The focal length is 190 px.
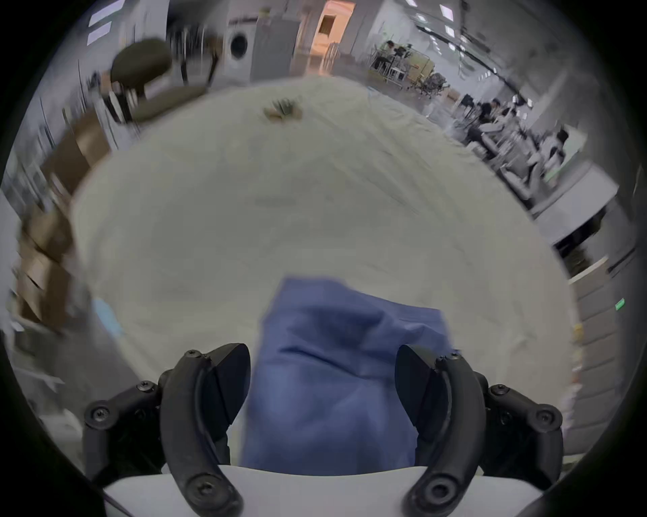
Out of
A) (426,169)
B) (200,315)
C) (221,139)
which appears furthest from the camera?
(426,169)

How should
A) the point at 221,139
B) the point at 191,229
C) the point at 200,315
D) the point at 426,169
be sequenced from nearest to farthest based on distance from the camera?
the point at 200,315, the point at 191,229, the point at 221,139, the point at 426,169

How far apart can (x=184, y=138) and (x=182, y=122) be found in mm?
98

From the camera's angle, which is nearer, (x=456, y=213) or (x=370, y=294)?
(x=370, y=294)

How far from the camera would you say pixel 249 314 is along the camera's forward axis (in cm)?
18.1

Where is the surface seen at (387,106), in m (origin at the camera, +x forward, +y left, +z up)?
(0.500, -0.219, 0.529)

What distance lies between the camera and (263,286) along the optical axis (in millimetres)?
196

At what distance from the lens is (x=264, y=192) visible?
243mm

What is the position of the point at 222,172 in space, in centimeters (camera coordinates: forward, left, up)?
(24.6, 15.3, 13.2)

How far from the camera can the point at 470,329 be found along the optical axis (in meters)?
0.213

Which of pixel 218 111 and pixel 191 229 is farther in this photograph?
pixel 218 111

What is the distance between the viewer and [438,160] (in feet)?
1.283

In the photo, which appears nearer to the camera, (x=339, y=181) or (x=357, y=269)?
(x=357, y=269)

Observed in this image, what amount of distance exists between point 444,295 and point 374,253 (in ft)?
0.385

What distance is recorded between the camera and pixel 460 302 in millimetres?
228

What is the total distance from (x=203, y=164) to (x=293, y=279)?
0.245 meters

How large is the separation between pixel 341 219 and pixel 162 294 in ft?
0.790

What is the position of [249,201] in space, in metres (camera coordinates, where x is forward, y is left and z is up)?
(0.233, 0.098, 0.076)

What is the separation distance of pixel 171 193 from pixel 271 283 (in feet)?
0.703

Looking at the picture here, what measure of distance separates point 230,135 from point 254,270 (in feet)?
0.914

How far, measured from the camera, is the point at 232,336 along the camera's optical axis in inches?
6.58

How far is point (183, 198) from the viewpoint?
0.712 feet

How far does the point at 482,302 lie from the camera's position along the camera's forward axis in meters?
0.235
